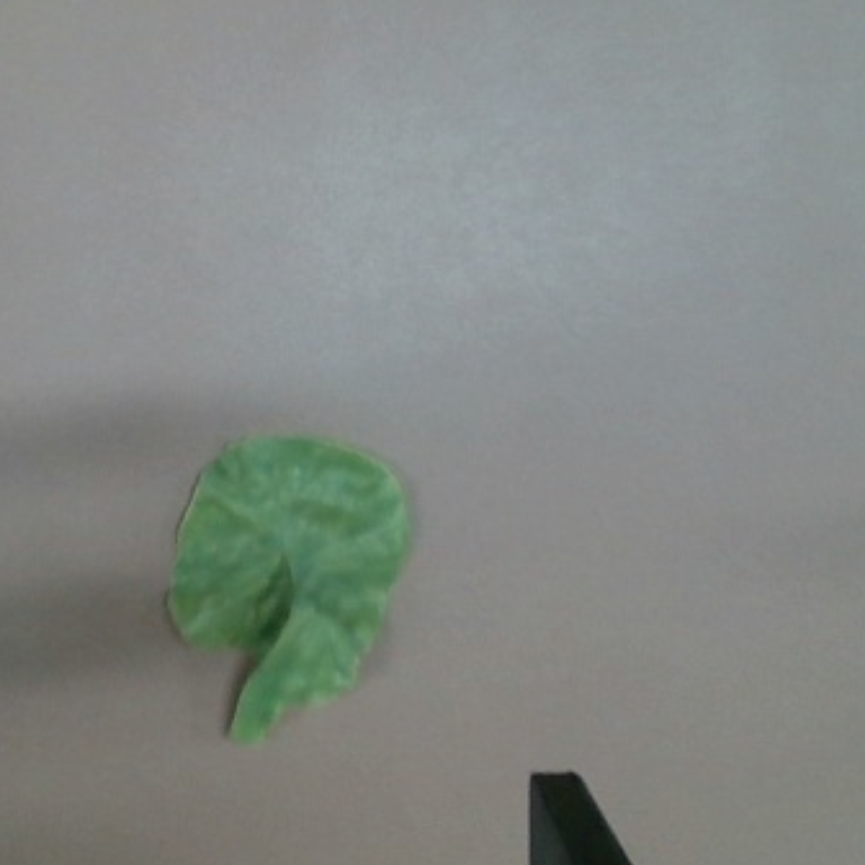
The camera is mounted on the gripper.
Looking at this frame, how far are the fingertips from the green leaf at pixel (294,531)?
278 millimeters
